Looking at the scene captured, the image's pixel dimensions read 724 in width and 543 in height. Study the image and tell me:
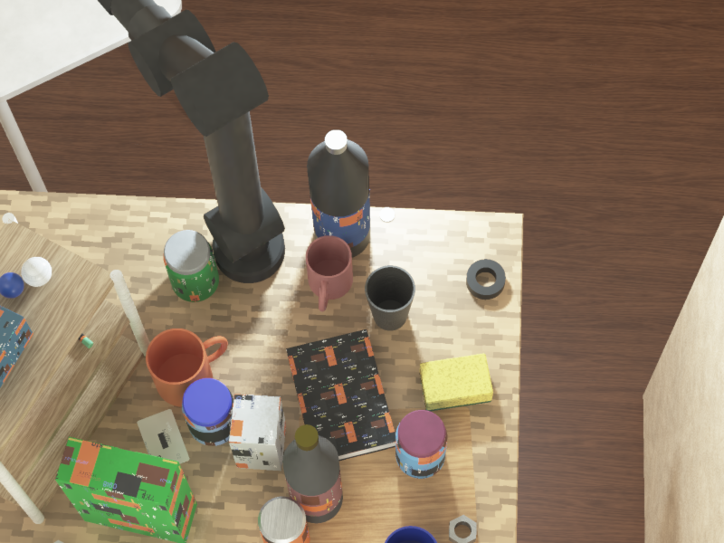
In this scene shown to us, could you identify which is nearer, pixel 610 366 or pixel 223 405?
pixel 223 405

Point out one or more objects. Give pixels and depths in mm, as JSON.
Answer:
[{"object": "box", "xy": [127, 490], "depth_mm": 2089}]

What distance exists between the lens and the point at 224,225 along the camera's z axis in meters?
2.32

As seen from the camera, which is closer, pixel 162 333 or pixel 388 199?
pixel 162 333

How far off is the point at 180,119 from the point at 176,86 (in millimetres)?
1586

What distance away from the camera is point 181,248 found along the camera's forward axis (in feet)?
7.67

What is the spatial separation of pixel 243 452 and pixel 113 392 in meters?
0.24

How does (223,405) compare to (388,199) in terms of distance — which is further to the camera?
(388,199)

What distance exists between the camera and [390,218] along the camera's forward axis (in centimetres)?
247.9

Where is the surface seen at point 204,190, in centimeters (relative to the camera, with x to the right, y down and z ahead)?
(-34.5, -17.7, 346.9)

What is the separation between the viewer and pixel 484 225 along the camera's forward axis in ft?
8.12

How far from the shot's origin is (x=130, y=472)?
2098mm

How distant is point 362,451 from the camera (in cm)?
231.8

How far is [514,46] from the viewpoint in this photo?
3.60 m

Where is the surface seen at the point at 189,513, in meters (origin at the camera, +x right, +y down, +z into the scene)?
(-0.246, 0.345, 2.261)

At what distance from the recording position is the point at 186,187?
3.47 m

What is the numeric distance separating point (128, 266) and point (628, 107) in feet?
4.86

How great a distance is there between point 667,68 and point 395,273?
4.758 feet
